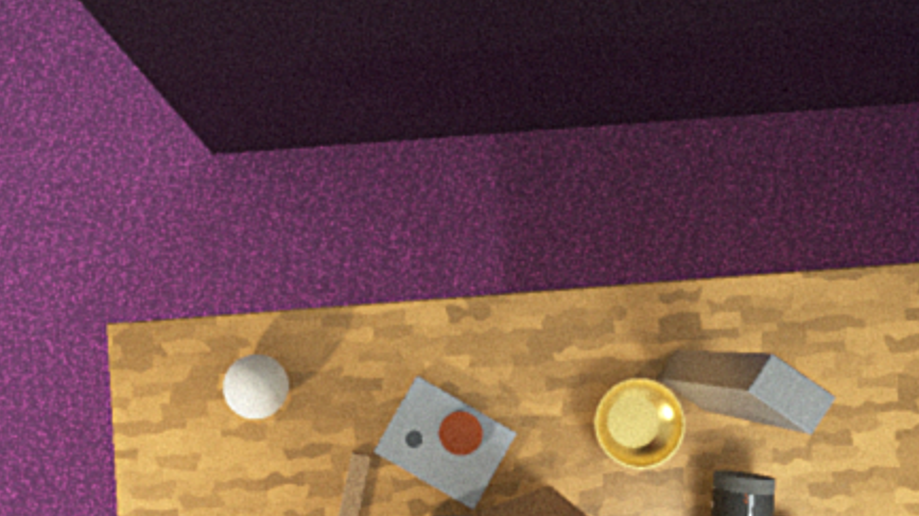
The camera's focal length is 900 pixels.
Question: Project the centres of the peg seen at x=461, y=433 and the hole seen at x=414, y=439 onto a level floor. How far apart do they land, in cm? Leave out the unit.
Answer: 4.9

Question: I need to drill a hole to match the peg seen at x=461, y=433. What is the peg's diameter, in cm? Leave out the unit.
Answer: 4.6

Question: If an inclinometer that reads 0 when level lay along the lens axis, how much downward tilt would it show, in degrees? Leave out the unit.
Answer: 82

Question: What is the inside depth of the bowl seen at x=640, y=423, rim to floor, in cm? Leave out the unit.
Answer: 2.4

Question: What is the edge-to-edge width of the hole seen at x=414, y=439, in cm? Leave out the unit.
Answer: 1.9

